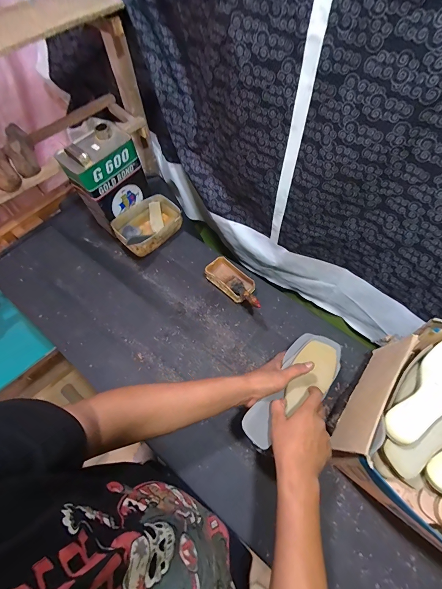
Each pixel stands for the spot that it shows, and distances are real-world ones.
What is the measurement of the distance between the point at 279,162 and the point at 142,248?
16.17 inches

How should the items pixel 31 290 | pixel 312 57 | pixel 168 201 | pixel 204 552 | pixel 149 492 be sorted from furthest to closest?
pixel 168 201 > pixel 31 290 > pixel 312 57 > pixel 149 492 > pixel 204 552

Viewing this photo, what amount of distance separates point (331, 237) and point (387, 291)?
0.211m

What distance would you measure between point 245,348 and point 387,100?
556mm

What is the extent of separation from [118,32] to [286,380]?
90.2 centimetres

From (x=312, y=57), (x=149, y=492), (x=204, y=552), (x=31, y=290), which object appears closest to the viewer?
(x=204, y=552)

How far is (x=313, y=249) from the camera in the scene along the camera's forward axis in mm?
823

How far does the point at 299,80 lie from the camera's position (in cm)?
52.4

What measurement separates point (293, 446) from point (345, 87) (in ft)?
1.968

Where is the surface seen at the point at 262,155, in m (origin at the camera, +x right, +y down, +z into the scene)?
(0.100, -0.339, 0.680)

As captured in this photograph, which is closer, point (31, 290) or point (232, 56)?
point (232, 56)

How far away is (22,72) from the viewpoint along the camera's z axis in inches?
39.68

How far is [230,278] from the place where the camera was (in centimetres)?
74.1

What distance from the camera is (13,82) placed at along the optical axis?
3.445 ft

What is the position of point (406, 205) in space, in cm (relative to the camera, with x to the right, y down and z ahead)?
(38.5, -18.4, 58.2)

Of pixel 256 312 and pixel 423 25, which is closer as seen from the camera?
pixel 423 25

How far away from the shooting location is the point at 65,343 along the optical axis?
2.258 feet

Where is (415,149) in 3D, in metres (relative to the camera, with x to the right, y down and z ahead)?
(0.351, -0.261, 0.504)

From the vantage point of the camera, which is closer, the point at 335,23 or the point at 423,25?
the point at 423,25

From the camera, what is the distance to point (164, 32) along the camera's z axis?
28.05 inches

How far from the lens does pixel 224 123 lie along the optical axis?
0.694 m

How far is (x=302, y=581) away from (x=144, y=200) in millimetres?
848

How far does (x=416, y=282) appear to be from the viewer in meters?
0.682
